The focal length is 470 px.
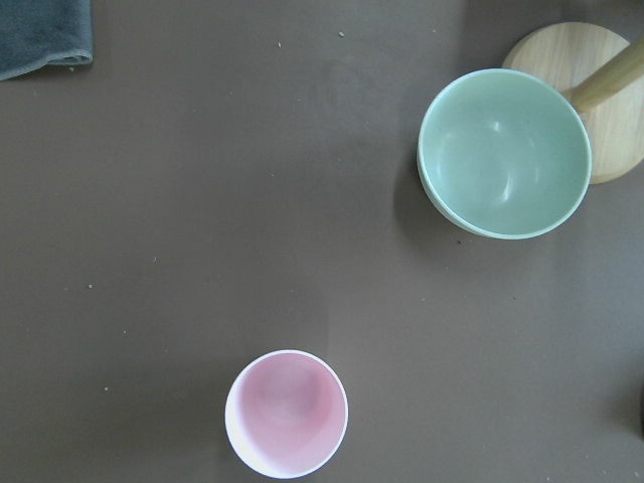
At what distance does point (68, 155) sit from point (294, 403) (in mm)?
276

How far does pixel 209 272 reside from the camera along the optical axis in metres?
0.381

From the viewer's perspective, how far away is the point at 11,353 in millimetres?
363

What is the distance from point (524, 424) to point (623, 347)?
10.9cm

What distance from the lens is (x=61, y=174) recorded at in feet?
1.266

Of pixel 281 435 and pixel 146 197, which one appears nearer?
pixel 281 435

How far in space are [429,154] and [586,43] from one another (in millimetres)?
191

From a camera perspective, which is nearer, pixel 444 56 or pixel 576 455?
pixel 576 455

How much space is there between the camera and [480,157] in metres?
0.400

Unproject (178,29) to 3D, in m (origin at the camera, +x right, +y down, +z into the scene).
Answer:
(-0.128, -0.186, 0.412)

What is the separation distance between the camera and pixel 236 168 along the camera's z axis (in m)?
0.396

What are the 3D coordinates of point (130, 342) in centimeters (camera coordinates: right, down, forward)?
(-15.3, 8.2, 36.9)

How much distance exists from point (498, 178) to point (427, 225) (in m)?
0.073

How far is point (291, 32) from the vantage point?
0.418 m

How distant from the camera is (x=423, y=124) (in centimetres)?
35.0

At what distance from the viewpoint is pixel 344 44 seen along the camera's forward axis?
0.419m

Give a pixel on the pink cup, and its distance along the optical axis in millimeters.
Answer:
[288, 414], 366 millimeters
